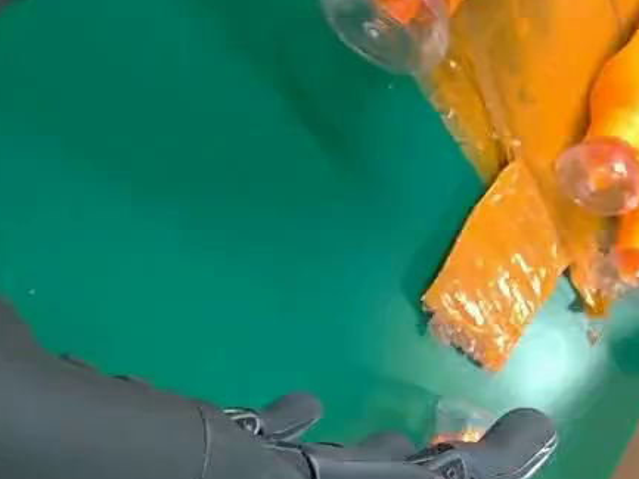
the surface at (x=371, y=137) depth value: 35.6 cm
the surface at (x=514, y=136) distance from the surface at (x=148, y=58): 25.0 cm
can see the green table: Yes
